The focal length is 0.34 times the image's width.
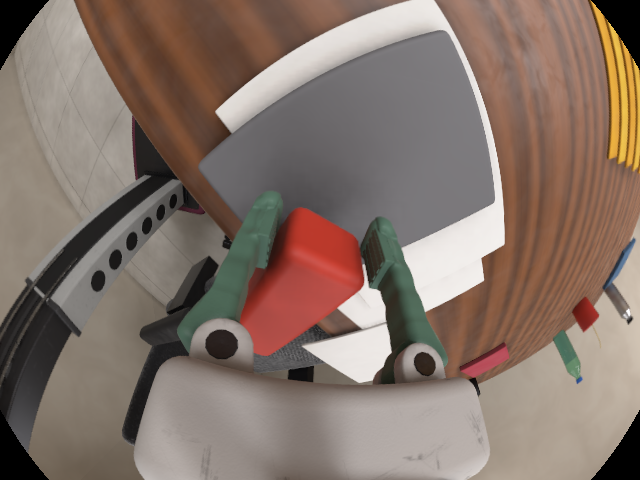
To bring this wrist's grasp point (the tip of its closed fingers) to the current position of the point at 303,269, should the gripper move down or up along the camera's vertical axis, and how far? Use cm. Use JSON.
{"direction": "down", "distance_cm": 2.3}

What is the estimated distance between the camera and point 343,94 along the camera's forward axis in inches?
4.66

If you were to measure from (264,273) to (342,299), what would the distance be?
4.4 cm

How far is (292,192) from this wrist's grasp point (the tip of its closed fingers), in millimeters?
43

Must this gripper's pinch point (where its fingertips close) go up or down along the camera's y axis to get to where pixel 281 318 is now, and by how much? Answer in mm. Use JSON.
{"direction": "down", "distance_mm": 59}

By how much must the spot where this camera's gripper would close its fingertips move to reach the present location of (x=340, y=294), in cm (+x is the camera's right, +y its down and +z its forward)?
(0.8, 3.8, -2.3)

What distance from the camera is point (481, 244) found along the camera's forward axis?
20.8cm

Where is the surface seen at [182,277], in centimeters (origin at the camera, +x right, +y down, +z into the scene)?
(-100.4, 27.4, 136.0)

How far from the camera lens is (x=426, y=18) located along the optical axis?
3.44 inches

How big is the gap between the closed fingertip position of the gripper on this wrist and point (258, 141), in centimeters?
7.5

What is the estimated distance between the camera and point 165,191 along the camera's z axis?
1.951ft

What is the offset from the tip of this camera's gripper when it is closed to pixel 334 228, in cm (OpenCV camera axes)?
(0.6, 0.2, -0.8)

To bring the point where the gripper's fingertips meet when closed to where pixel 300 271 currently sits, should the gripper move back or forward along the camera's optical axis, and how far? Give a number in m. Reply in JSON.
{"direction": "back", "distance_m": 0.034}

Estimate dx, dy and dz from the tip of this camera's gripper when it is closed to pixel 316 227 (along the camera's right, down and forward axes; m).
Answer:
(-0.004, 0.002, -0.018)

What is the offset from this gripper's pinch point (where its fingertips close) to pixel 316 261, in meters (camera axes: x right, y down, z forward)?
(-0.004, 0.019, -0.034)

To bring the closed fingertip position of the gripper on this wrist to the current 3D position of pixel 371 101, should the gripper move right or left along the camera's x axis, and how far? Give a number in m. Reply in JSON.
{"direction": "right", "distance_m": 0.031}

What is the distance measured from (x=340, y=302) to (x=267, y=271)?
0.044 metres

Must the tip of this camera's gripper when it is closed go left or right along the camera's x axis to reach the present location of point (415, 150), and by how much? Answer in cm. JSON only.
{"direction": "right", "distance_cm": 6.6}

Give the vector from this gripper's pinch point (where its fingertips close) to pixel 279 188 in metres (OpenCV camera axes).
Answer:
(-0.033, -0.030, 0.023)

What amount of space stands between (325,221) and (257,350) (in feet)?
0.425
